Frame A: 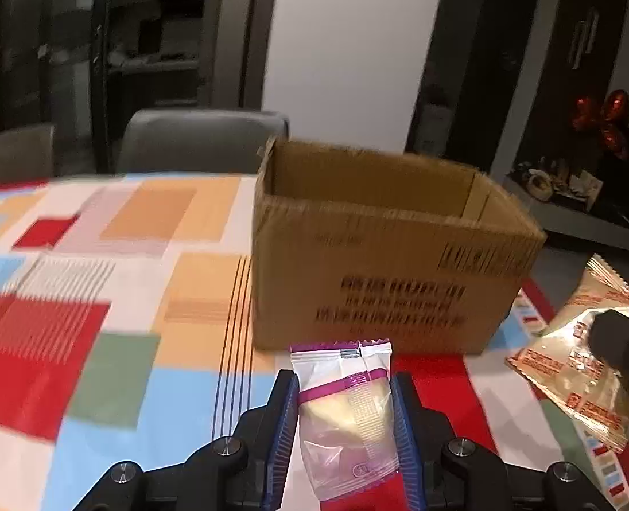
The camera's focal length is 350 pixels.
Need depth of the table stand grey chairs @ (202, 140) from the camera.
0.68 m

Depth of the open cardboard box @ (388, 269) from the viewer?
0.26 m

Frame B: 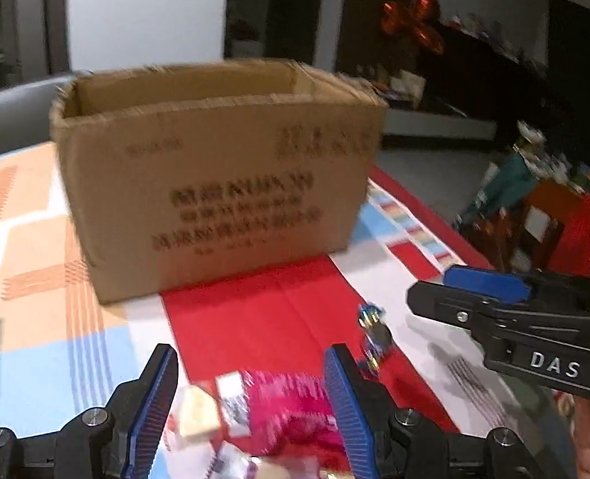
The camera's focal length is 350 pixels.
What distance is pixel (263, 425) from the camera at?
0.17 m

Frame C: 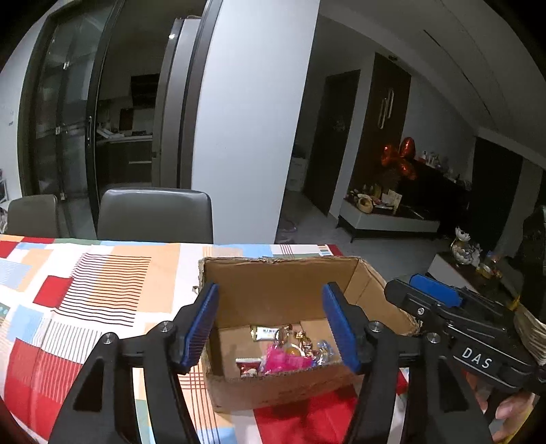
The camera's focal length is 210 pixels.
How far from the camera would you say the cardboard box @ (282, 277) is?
0.28 m

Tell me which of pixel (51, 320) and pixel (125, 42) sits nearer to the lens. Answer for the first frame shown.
pixel (51, 320)

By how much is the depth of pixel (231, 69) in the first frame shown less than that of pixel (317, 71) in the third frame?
1.34 m

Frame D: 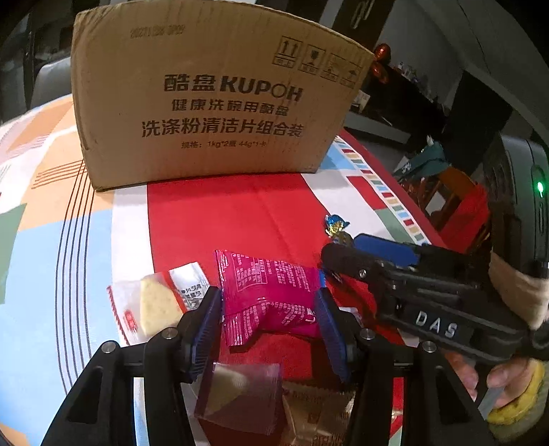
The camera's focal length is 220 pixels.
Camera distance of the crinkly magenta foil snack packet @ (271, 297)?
0.11 m

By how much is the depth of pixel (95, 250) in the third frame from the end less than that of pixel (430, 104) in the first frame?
3.00 m

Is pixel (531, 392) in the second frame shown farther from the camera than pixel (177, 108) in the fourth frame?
yes

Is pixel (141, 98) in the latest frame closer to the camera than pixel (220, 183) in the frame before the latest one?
yes

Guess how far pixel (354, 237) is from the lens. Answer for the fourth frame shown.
0.19 m

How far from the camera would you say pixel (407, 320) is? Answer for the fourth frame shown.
0.08 m

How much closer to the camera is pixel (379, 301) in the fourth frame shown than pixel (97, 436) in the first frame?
0.13 m

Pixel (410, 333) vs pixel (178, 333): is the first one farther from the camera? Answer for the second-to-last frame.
yes

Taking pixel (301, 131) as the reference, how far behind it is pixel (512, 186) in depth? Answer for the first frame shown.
0.82 m

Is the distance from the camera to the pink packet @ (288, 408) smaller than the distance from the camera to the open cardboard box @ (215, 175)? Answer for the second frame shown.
yes

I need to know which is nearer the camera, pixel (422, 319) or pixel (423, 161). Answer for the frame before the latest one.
pixel (422, 319)

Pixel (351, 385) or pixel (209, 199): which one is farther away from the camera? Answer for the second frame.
pixel (209, 199)

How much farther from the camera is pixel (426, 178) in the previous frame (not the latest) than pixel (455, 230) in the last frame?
1.99 m

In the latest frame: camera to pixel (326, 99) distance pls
0.17 m

